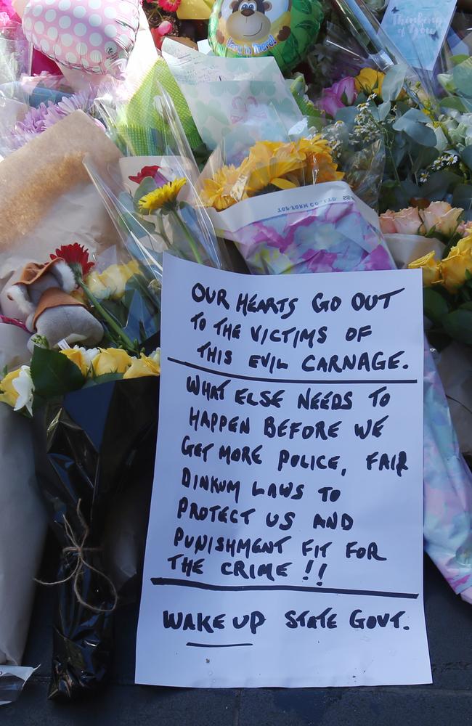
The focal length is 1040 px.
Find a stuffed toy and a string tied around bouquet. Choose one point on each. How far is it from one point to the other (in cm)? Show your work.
Stuffed toy: pixel (52, 306), depth ~ 111.6 cm
String tied around bouquet: pixel (82, 564), depth ~ 102.4 cm
Offset across the image ~ 26.3 cm
Depth offset = 111.6 - 102.4 = 9.2 cm
Straight-line distance = sqrt(offset across the image**2 + depth offset**2) = sqrt(26.3**2 + 9.2**2) = 27.9 cm
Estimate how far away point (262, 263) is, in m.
1.138
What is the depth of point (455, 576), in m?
1.033
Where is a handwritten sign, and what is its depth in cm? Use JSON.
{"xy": [287, 482], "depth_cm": 105.8}
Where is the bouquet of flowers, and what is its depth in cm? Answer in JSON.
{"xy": [290, 208], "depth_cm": 111.4}
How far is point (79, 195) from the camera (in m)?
1.256
